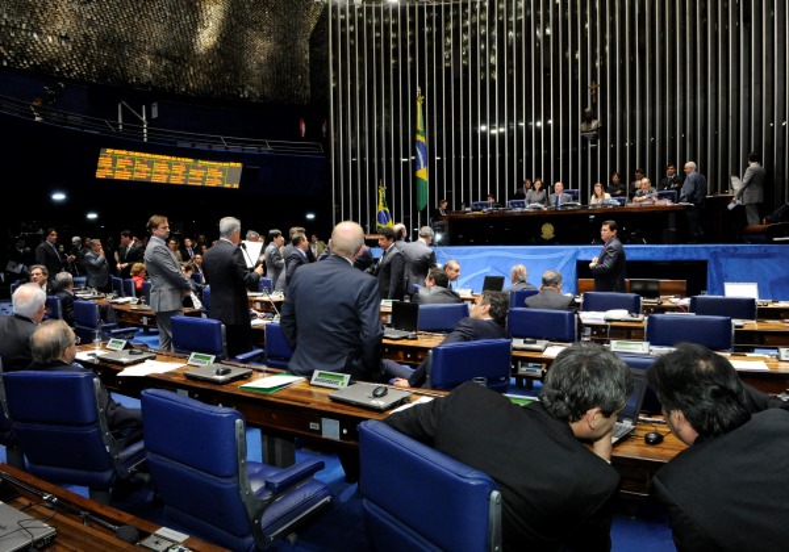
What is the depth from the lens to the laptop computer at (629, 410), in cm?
214.2
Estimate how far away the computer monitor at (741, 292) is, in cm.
521.9
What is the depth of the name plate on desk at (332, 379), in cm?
269.1
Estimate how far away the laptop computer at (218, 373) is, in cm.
288.3
